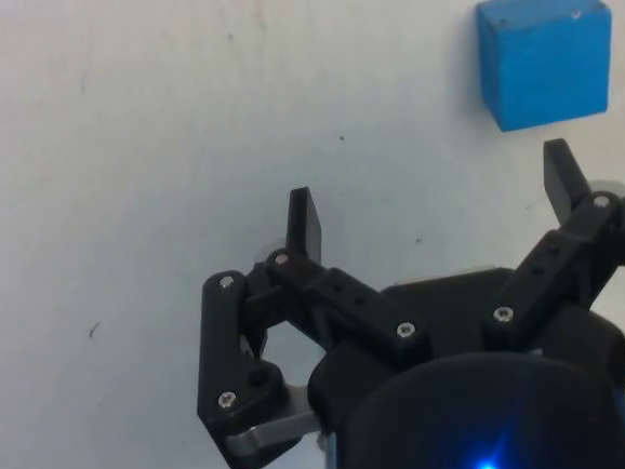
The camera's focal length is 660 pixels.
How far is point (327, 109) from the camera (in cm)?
35.8
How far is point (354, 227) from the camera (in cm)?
40.3
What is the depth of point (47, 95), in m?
0.349
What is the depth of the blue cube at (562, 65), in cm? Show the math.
Physical size ≈ 6.2 cm
Edges: (480, 65), (609, 65)
Apparent size = 609 − 480 = 129 px
Depth = focal length × physical size / apparent size = 660 × 6.2 / 129 = 31.7 cm
